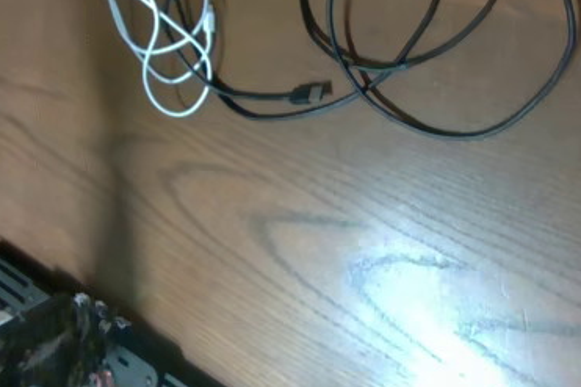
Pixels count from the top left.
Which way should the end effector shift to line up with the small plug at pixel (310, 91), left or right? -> left
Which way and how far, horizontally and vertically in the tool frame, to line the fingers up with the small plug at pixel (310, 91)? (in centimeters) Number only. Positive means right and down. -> -1.7, 5.8
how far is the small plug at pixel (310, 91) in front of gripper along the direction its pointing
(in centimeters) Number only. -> 32.3
